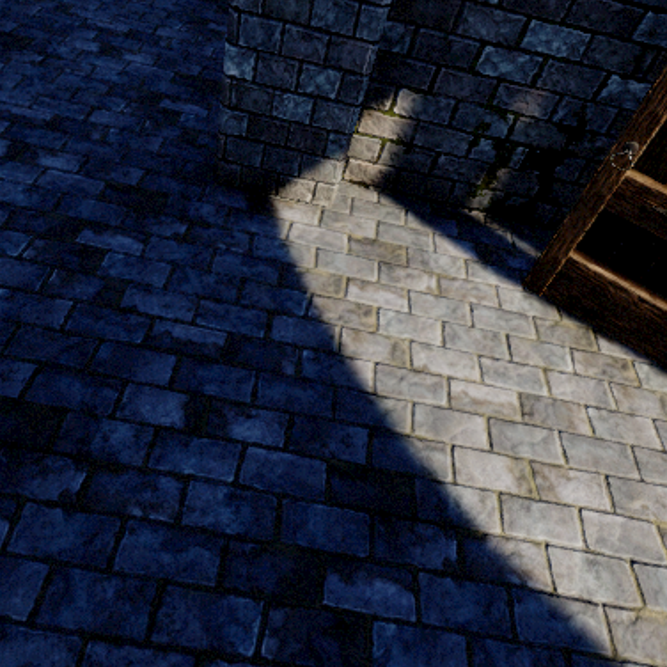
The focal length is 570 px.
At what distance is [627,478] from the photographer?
287 cm

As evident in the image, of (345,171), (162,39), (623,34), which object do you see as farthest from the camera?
(162,39)

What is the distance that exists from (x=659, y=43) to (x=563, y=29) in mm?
530

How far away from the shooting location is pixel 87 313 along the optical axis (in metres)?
2.73

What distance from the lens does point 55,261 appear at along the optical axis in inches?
113

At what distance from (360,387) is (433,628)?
3.31 ft

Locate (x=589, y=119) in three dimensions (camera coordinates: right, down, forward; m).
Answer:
(1.55, -1.31, 3.32)

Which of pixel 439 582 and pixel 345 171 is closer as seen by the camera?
pixel 439 582

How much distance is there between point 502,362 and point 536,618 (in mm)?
1198

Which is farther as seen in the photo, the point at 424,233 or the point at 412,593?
the point at 424,233

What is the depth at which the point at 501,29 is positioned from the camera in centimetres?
292

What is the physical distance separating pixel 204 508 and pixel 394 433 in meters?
0.90

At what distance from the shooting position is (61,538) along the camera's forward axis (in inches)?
84.5

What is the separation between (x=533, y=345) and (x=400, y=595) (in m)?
1.58

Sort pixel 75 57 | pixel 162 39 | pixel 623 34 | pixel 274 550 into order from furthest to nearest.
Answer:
pixel 162 39
pixel 75 57
pixel 623 34
pixel 274 550

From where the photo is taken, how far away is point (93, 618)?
2036 mm

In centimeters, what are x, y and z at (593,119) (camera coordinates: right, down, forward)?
(157, -131, 331)

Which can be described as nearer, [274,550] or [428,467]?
[274,550]

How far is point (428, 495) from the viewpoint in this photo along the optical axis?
8.45 feet

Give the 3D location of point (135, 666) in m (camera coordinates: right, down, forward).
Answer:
(-0.64, 1.04, 1.99)

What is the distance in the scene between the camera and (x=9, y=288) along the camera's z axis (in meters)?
2.71

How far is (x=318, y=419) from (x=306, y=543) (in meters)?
0.54

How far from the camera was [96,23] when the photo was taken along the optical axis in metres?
4.45
